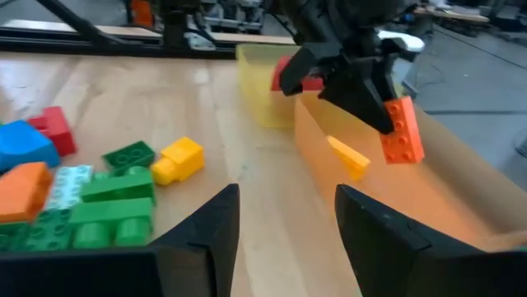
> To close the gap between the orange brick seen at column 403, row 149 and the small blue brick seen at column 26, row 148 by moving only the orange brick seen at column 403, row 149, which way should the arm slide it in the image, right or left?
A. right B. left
B
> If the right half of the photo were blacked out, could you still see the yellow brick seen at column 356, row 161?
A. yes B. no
B
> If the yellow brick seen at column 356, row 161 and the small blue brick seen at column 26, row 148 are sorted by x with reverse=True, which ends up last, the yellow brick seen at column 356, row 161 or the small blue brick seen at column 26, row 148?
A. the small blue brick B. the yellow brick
A
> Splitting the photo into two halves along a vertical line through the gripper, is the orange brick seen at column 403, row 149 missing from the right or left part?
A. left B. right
A
